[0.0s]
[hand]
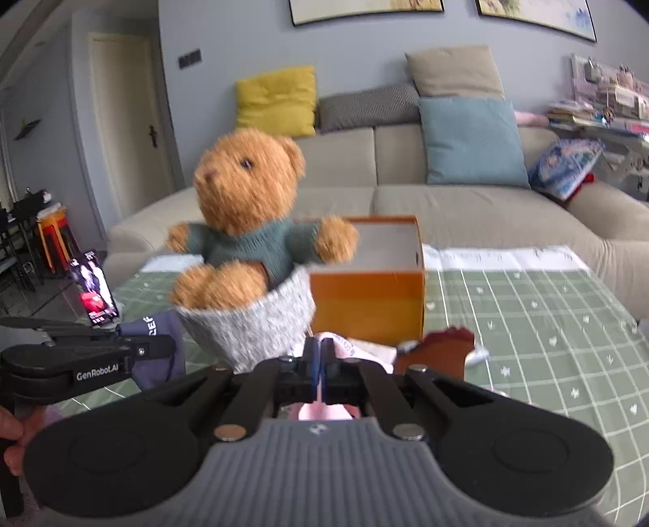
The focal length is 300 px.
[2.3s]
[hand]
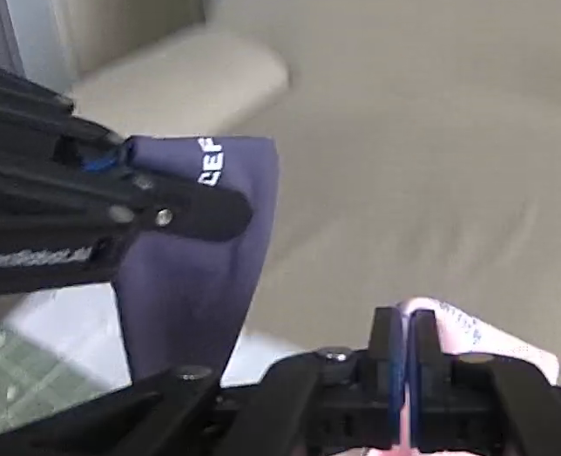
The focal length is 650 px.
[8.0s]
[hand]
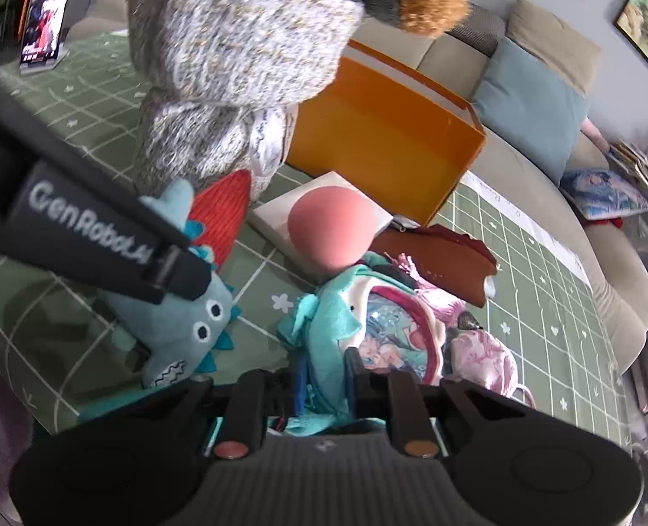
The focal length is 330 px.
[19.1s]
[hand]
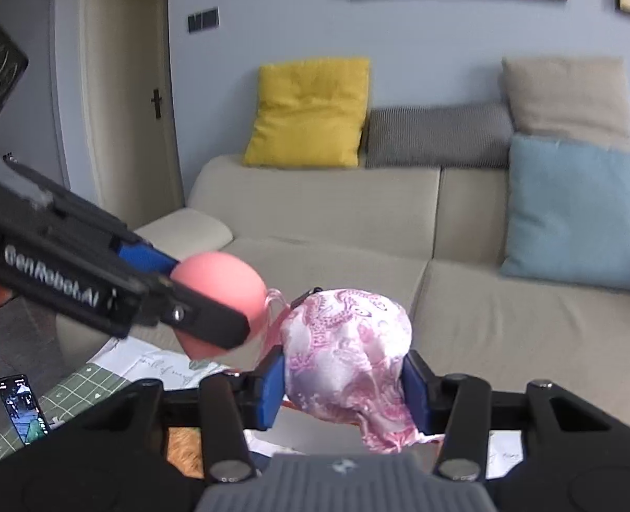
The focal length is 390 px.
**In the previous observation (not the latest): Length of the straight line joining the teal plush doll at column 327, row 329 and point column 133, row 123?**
27.8 cm

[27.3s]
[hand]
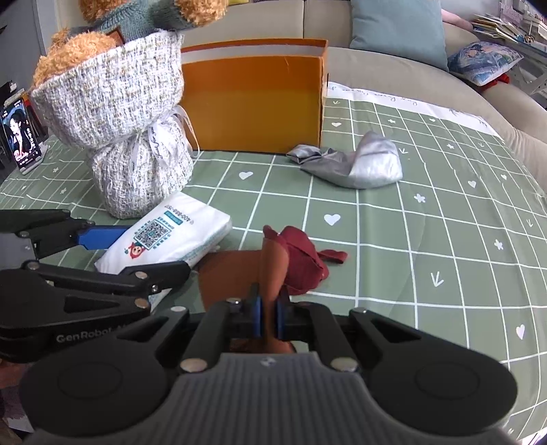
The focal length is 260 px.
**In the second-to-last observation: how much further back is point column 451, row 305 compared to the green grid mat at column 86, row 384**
17.6 cm

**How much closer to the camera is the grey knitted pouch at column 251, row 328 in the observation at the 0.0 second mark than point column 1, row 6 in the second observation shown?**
203.2 cm

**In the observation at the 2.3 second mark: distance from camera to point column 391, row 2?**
112.4 cm

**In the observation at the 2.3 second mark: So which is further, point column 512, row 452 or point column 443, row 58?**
point column 443, row 58

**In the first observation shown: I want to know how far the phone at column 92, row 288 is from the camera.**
48.7 cm

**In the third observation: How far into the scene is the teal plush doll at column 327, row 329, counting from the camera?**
15.0 cm

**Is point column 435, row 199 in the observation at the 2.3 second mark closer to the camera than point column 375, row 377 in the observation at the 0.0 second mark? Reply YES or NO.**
NO

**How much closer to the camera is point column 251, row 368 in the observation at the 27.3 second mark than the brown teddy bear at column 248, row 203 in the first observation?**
20.7 cm

